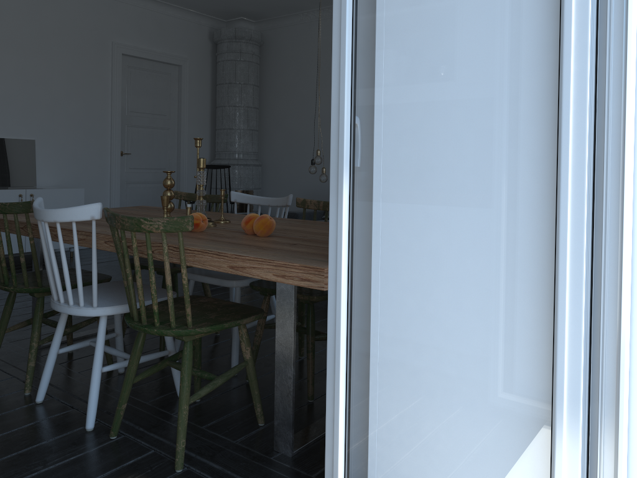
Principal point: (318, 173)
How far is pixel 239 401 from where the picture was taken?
2296 mm

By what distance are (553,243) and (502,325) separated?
2.86 meters

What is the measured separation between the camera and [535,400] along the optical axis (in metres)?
15.2

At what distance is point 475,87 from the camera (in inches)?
658

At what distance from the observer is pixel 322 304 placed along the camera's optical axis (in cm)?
396

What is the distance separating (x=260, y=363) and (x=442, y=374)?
1412 centimetres

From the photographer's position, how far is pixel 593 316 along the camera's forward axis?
3.31 ft

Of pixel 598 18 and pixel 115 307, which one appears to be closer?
pixel 598 18

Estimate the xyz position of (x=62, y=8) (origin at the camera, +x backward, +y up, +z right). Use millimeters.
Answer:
(-6135, 1850, -2867)

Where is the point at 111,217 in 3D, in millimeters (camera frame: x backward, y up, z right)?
(-1893, -151, -715)

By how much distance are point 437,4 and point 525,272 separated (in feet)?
27.5

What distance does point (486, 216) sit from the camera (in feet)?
54.4

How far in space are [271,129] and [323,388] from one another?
5730 mm

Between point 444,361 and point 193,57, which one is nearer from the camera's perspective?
point 193,57

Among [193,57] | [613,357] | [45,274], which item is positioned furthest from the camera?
[193,57]

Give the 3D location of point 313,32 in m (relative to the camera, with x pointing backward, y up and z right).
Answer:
(-7.45, 1.92, -0.06)

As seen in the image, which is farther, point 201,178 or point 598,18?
point 201,178

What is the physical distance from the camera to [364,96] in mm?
16529

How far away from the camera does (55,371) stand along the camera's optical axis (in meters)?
2.58

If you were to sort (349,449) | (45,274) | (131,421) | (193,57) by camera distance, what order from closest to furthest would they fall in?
(131,421), (45,274), (193,57), (349,449)

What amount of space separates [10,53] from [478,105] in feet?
45.0

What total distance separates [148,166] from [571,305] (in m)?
6.73

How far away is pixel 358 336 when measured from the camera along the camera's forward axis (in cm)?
1549
